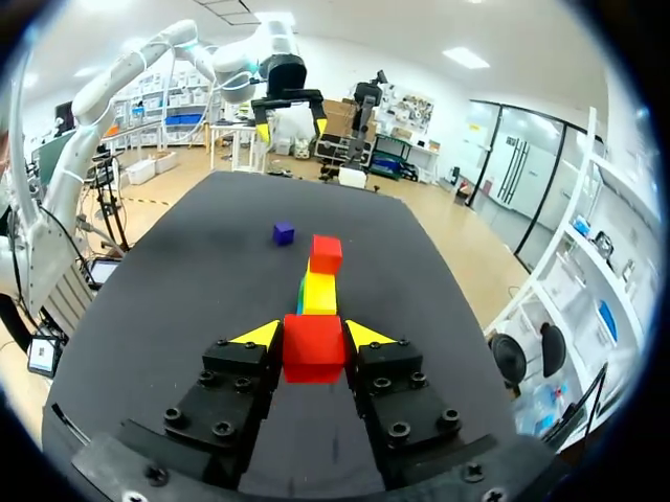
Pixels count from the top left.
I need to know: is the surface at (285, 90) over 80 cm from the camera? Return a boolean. False
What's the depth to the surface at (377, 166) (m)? ~3.711 m
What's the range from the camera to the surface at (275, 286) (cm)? ~33.2 cm
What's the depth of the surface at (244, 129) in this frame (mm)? ~1793 mm
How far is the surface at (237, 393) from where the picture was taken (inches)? ~2.1 in
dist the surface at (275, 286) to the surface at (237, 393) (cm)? ~28.3 cm
